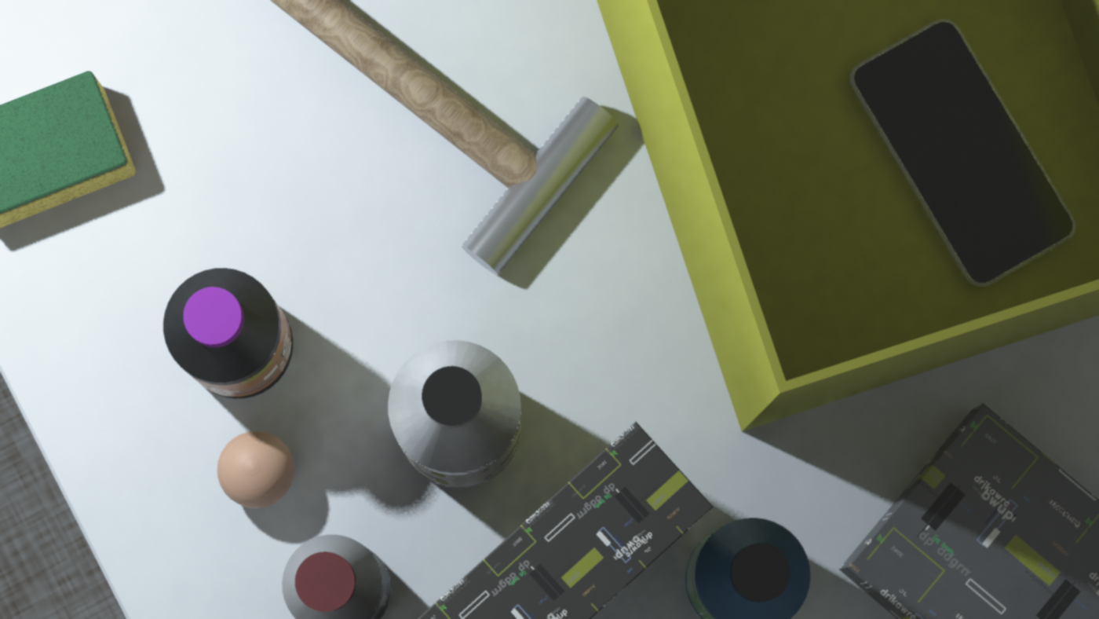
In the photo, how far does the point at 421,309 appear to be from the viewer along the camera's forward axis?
1.480 m

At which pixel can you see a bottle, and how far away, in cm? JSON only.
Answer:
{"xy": [456, 413], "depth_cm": 129.1}

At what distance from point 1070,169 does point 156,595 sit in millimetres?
573

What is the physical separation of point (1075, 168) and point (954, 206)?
0.076m

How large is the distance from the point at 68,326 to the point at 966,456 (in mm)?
510

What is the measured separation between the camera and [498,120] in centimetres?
149.5

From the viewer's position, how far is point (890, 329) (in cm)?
147.8

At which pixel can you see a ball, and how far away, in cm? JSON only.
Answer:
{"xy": [255, 469], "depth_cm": 142.4}

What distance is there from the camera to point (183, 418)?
4.823ft

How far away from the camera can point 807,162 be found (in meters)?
1.490

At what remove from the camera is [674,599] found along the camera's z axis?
1460 mm

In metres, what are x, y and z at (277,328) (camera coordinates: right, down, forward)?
(-0.145, 0.010, 1.388)

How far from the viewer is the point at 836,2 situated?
1.503 m

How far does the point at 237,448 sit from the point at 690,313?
267 millimetres

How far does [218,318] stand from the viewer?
1.350 meters

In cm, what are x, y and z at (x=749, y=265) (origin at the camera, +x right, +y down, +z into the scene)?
(11.4, -2.5, 148.2)
